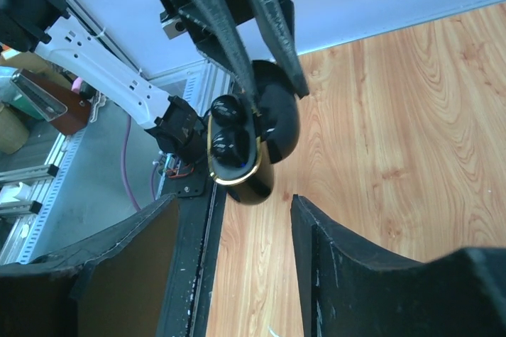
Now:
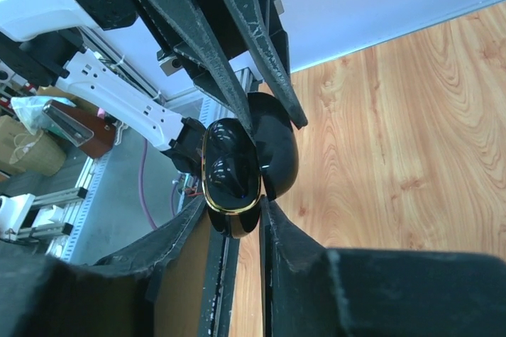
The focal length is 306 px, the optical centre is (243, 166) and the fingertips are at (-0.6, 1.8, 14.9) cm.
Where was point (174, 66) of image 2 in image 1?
[177, 29]
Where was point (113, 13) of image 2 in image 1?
out of view
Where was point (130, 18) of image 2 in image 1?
out of view
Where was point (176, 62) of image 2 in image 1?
[179, 25]
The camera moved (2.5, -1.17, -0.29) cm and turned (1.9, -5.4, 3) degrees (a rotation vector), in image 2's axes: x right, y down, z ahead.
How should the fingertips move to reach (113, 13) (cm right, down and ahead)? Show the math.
Same point in image 1: out of view, so can't triangulate
Estimated depth ≈ 25.4 cm
Right of the camera = (x − centre x) × depth / focal length = (113 − 243) × 25.4 / 306 = -10.8 cm
Down from the camera = (y − centre y) × depth / focal length = (13 − 166) × 25.4 / 306 = -12.7 cm
Offset = (right, down, depth) − fingertips = (-10.8, -12.7, 25.4) − (-0.6, 1.8, 14.9) = (-10.2, -14.5, 10.5) cm
If I closed now, would that point be between the fingertips? no
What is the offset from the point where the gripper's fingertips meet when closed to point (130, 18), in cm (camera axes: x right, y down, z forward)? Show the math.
Same point in image 1: out of view, so can't triangulate
Estimated depth ≈ 25.6 cm
Right of the camera ≈ -9.6 cm
Down from the camera ≈ -12.6 cm
Offset = (right, down, depth) − fingertips = (-9.6, -12.6, 25.6) − (-0.6, 1.8, 14.9) = (-9.0, -14.4, 10.7) cm
If I closed now, would that point be between the fingertips? no
